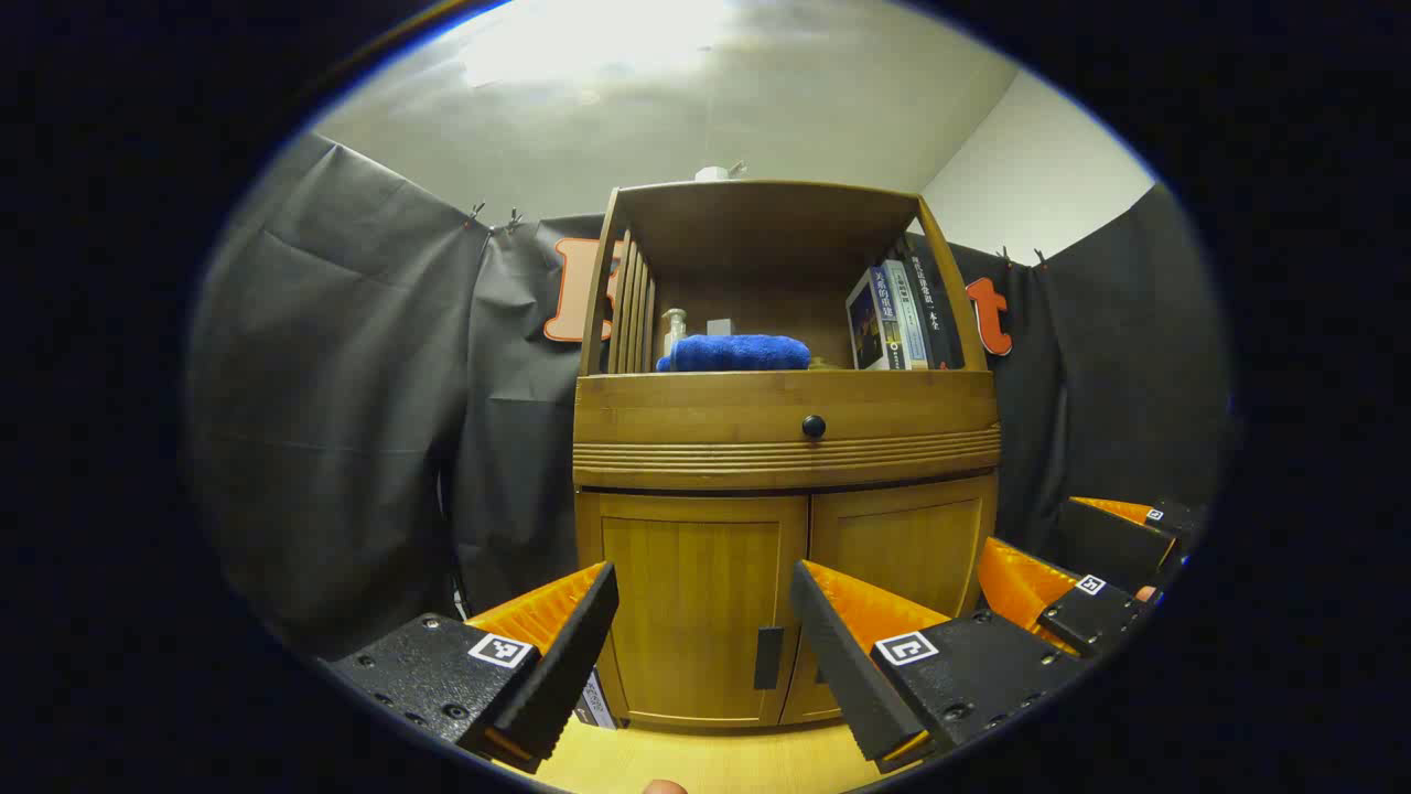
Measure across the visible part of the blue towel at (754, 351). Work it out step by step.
Physical span ≈ 17.2 cm
Endpoints: (669, 353), (809, 351)
Span in the image = √((809 - 669)² + (353 - 351)²) = 140 px
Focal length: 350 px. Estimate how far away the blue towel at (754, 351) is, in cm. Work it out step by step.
Distance = focal length × physical span / span in the image = 350 × 17.2 / 140 = 43.0 cm
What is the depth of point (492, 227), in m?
0.868
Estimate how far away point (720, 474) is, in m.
0.363
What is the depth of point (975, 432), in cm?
34.4
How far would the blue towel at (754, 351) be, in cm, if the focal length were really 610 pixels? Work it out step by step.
Distance = focal length × physical span / span in the image = 610 × 17.2 / 140 = 74.9 cm
